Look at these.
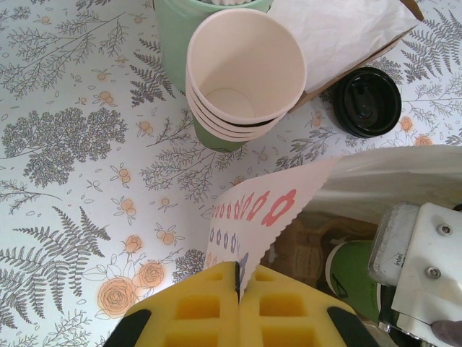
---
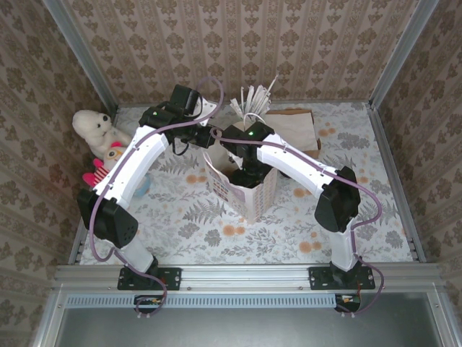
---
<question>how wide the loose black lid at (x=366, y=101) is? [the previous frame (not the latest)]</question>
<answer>approx. 9.2 cm</answer>
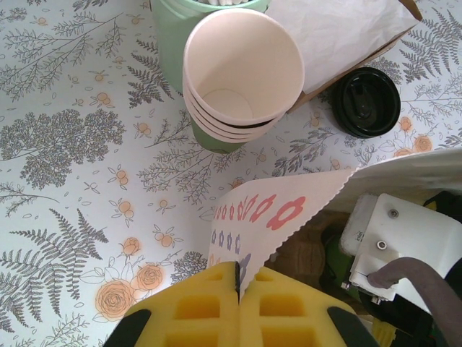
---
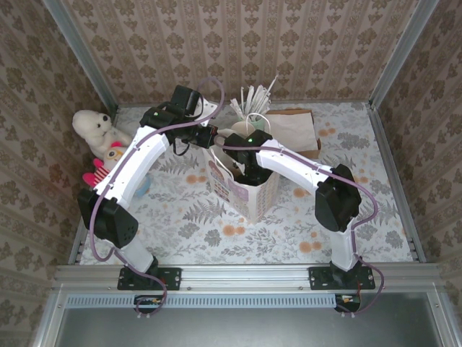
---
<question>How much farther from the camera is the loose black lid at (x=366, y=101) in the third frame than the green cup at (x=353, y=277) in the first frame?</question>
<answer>13.6 cm</answer>
